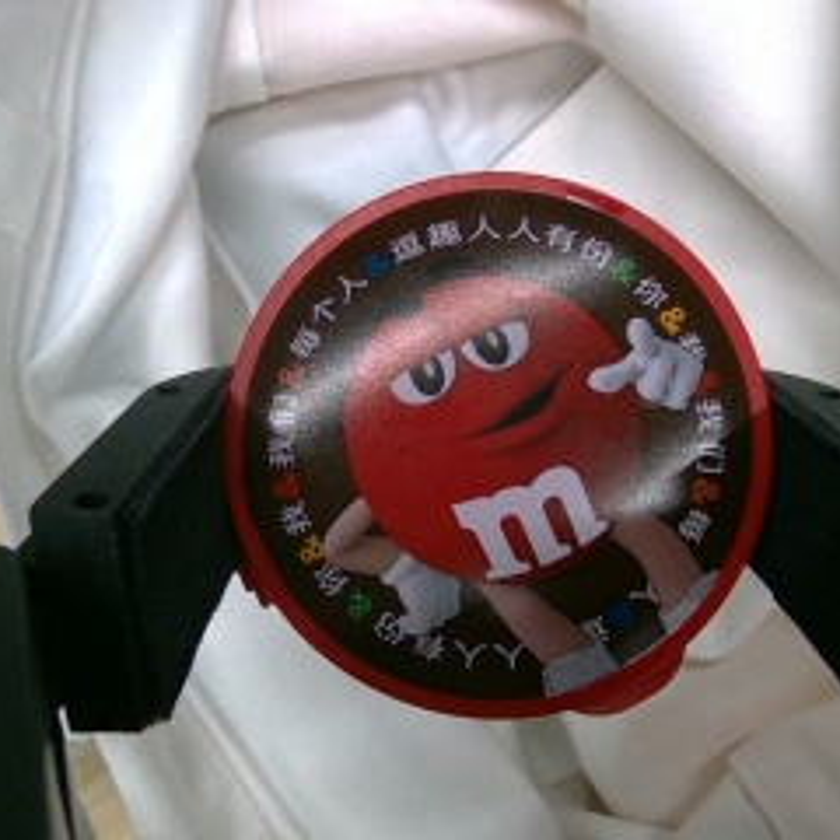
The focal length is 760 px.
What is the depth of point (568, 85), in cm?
22.2
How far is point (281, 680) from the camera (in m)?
0.166
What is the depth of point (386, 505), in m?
0.089
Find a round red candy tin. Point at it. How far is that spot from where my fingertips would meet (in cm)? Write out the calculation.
Where the fingertips would meet: pixel (509, 434), depth ≈ 11.2 cm
Round red candy tin: pixel (498, 428), depth ≈ 8.9 cm
Forward = object depth − fingertip depth = 8.9 − 11.2 = -2.3 cm
Right of the fingertips ≈ -0.3 cm
Down from the fingertips ≈ -0.1 cm
Total distance = √(forward² + right² + down²) = √((-2.3)² + (-0.3)² + (-0.1)²) = 2.3 cm
